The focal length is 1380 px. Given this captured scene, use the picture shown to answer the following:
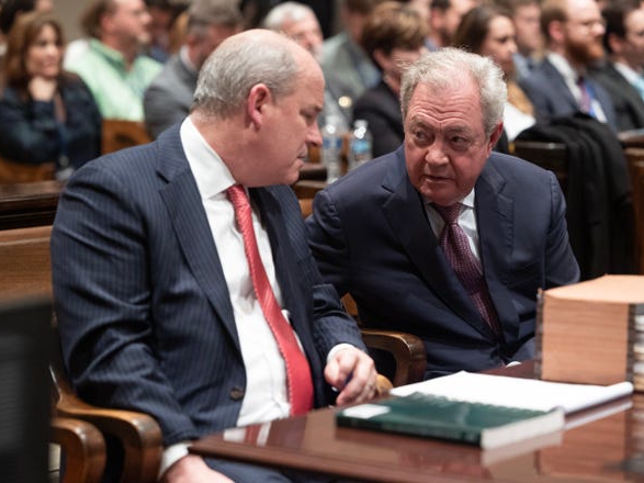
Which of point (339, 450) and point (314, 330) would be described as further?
point (314, 330)

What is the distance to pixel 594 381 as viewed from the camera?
235cm

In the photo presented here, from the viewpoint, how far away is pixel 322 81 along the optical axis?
2623mm

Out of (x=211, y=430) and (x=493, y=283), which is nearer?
(x=211, y=430)

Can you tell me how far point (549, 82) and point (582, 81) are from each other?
0.35m

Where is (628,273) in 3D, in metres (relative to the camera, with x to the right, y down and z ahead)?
(1.25, 0.13, 5.67)

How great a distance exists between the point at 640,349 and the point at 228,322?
0.71 meters

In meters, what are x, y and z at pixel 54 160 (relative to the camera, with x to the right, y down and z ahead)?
(-1.39, -0.42, 7.15)

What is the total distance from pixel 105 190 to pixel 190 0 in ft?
31.3

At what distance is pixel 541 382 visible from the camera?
2365 millimetres

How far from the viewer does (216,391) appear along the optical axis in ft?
8.09

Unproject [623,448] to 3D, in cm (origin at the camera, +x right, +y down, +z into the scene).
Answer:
(42, 29, 194)

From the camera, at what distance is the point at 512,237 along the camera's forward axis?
309 centimetres

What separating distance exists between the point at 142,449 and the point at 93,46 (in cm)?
659

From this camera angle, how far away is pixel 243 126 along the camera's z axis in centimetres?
255

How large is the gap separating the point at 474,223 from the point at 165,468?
104 cm

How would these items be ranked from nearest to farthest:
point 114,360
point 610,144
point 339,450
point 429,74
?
1. point 339,450
2. point 114,360
3. point 429,74
4. point 610,144

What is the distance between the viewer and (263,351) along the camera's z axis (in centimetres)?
254

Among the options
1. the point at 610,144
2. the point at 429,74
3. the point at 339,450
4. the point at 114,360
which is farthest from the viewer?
the point at 610,144

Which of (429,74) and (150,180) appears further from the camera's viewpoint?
(429,74)

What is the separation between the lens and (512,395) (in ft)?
7.32

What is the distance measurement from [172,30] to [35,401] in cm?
830

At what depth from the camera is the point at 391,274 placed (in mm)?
3067
